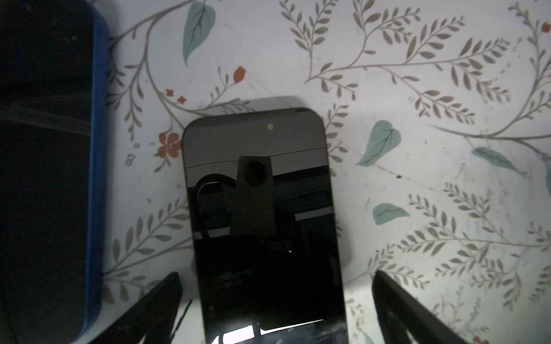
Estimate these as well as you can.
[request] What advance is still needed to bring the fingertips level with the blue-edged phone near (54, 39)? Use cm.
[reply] about 3.9 centimeters
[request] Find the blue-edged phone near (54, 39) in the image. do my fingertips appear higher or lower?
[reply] lower
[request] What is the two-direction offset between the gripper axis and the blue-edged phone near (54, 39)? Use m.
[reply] left 0.098 meters, up 0.098 meters
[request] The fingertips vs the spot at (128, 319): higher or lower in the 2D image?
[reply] higher
